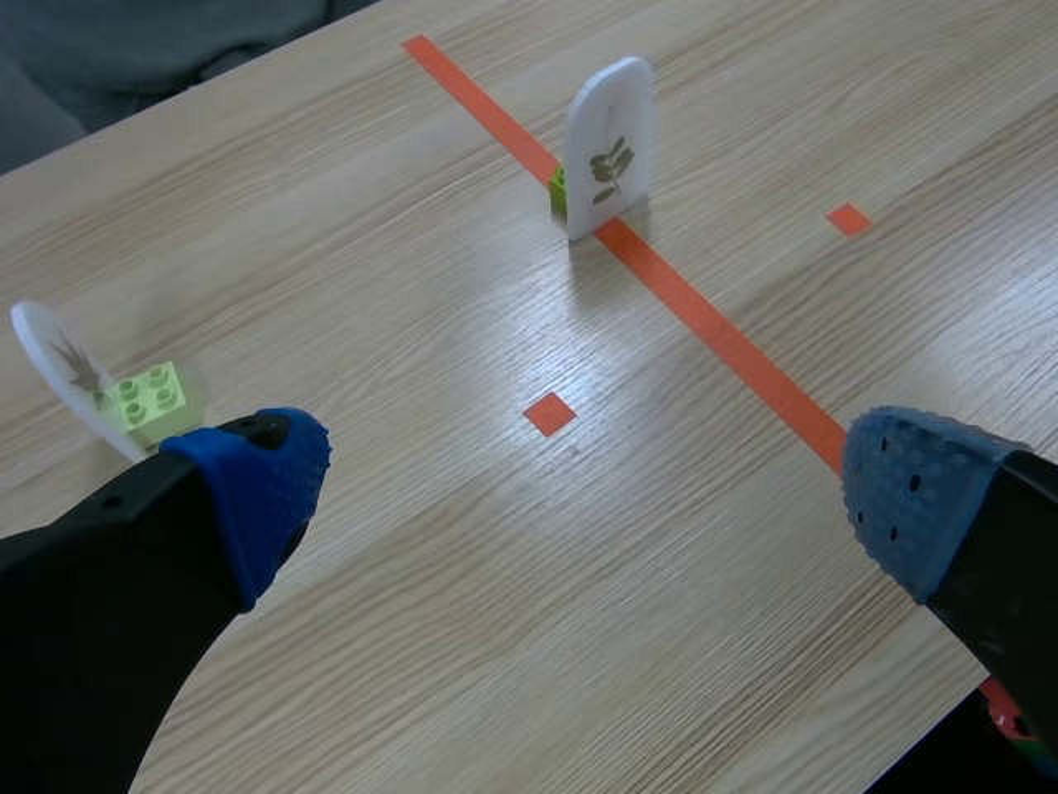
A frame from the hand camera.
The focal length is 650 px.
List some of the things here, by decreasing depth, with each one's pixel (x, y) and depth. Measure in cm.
green toy block: [557, 184]; 38.3 cm
orange tape square: [847, 217]; 37.6 cm
orange tape strip: [714, 330]; 35.0 cm
orange tape square: [549, 414]; 33.7 cm
green toy block: [152, 406]; 33.7 cm
white plant marker: [610, 123]; 33.1 cm
white plant marker: [75, 376]; 30.2 cm

